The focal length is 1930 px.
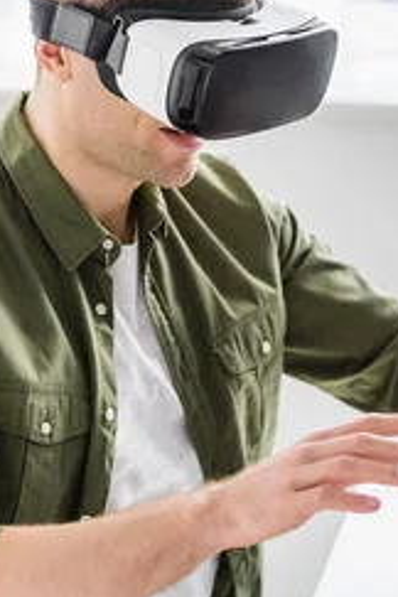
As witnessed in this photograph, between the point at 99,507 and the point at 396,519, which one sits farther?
the point at 396,519

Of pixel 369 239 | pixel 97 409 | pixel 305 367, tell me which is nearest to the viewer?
pixel 97 409

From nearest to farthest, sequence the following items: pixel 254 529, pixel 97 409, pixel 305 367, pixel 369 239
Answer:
pixel 254 529 < pixel 97 409 < pixel 305 367 < pixel 369 239

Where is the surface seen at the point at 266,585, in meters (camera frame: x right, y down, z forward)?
(0.12, 0.49, 3.30)

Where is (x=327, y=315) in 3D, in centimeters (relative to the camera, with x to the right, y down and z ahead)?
(15, 2, 219)

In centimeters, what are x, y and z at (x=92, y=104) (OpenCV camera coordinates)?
(-10, -18, 182)

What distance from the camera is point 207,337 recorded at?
6.52ft

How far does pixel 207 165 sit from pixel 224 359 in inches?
10.7

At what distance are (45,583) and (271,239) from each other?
0.70 meters

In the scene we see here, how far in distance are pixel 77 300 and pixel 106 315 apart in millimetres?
44

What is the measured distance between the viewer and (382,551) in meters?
2.17

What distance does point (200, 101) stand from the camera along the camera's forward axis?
169cm

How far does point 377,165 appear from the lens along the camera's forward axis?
314 centimetres

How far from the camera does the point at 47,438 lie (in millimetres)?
1779

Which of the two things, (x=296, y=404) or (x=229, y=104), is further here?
(x=296, y=404)

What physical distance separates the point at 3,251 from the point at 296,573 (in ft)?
5.27

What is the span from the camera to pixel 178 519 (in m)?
1.51

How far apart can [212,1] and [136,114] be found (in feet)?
0.42

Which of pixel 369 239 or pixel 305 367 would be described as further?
pixel 369 239

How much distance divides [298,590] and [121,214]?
1486 millimetres

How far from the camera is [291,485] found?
1428mm

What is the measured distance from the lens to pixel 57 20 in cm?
178

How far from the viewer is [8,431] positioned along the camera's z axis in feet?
5.78
